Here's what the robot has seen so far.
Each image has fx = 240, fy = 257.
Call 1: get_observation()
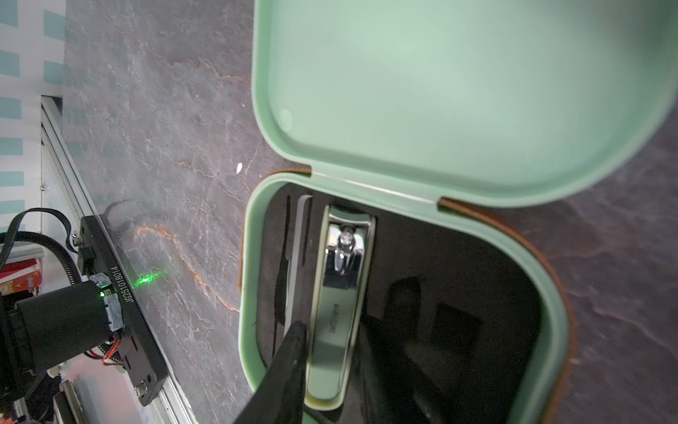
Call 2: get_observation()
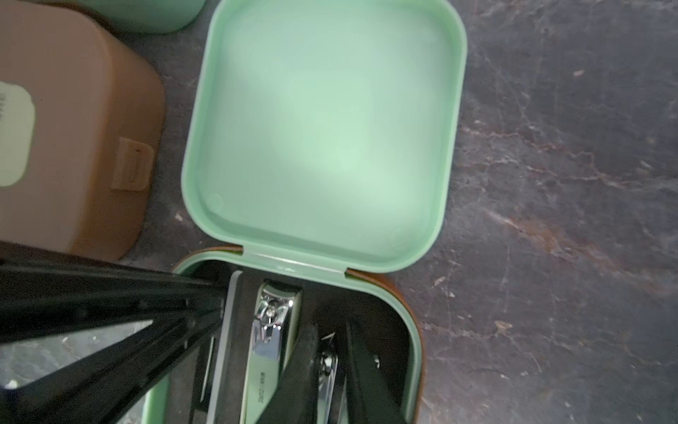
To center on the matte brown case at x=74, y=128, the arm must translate left.
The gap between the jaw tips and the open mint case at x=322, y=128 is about 8.4 cm.
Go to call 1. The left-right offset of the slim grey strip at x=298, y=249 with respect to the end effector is 1.6 cm left.
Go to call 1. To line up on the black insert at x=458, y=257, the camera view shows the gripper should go up.
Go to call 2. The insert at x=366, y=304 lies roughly 2.0 cm from the fingertips.
